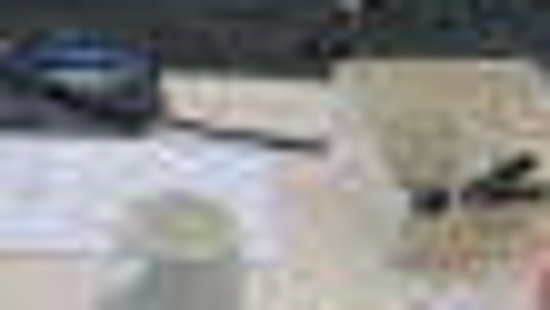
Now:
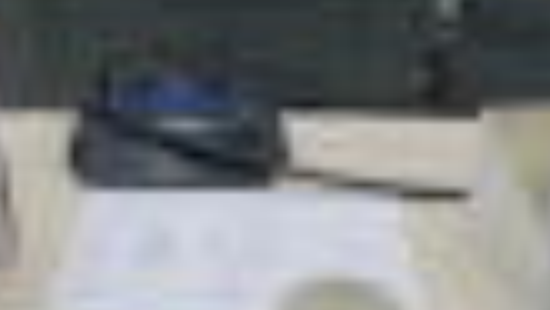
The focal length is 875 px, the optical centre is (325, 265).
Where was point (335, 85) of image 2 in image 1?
[242, 71]
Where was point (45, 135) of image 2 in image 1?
out of view
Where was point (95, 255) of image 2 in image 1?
out of view
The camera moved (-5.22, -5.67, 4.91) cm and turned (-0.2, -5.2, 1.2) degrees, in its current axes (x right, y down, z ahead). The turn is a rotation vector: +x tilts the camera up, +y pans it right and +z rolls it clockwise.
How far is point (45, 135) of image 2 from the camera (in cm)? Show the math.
Same point in image 1: out of view, so can't triangulate
Estimated depth ≈ 89.4 cm
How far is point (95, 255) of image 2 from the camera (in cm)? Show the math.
Same point in image 1: out of view, so can't triangulate
Estimated depth ≈ 71.8 cm
